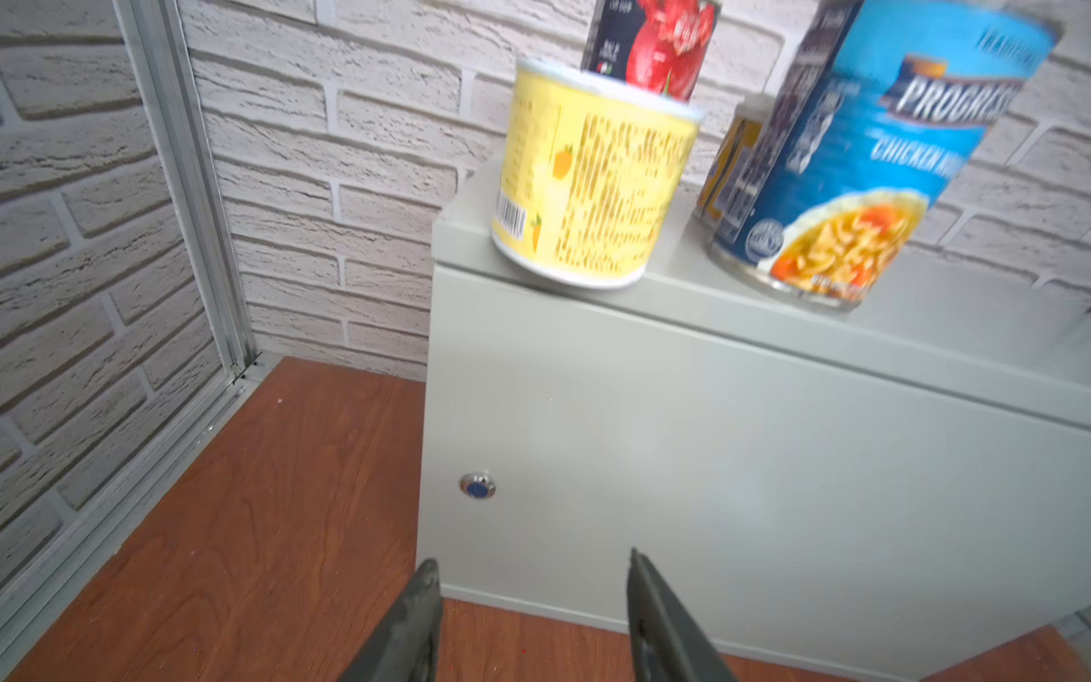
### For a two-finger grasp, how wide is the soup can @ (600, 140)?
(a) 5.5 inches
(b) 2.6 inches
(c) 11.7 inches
(b) 2.6 inches

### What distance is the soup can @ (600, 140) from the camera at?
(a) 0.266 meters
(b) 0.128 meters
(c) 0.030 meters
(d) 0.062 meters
(b) 0.128 meters

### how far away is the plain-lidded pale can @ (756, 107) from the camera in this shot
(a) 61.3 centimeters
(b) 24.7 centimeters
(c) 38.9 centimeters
(b) 24.7 centimeters

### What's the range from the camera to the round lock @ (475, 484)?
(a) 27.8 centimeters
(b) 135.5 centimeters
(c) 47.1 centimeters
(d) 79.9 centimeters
(a) 27.8 centimeters

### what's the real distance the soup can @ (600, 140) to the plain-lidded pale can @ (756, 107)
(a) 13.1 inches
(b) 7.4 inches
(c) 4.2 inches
(b) 7.4 inches

